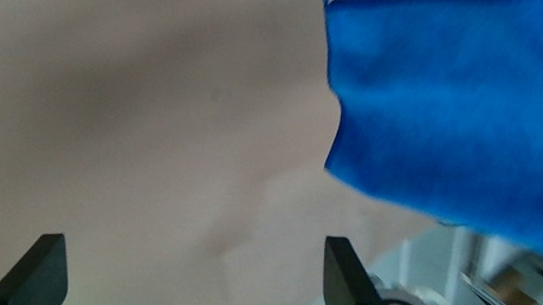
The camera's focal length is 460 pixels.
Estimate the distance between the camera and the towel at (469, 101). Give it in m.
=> 0.275
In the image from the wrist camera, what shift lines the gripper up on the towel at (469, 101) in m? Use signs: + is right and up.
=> [0.158, 0.047]
